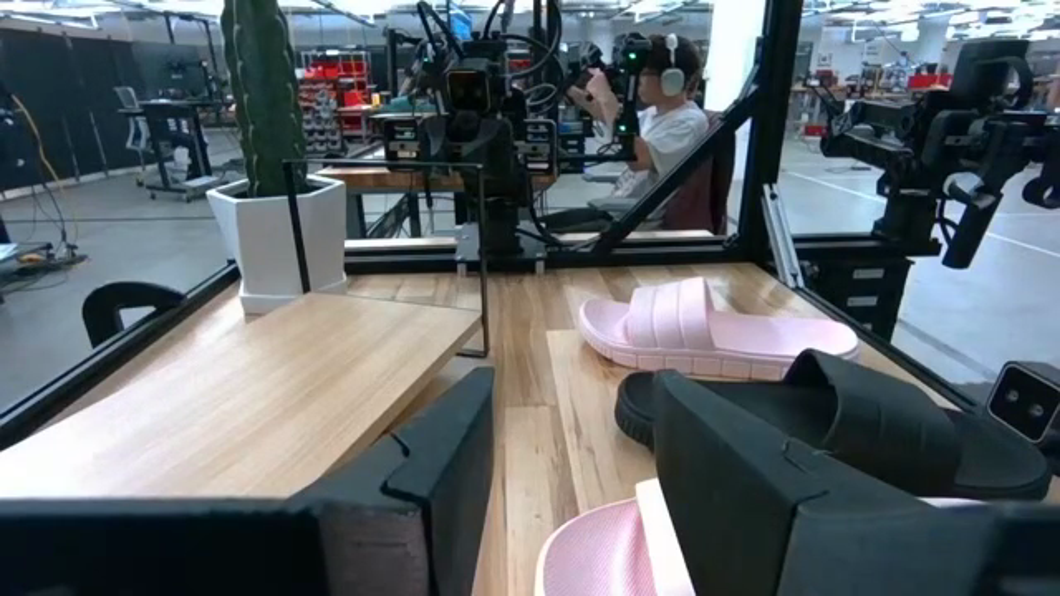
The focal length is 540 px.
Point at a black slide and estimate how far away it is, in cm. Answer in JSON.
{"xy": [939, 452], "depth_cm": 30.9}
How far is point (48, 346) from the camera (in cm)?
250.4
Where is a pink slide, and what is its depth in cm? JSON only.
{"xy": [664, 331], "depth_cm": 47.5}
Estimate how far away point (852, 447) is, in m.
0.330
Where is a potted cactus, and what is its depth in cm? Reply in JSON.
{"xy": [249, 204], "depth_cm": 55.9}
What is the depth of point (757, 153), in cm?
72.6
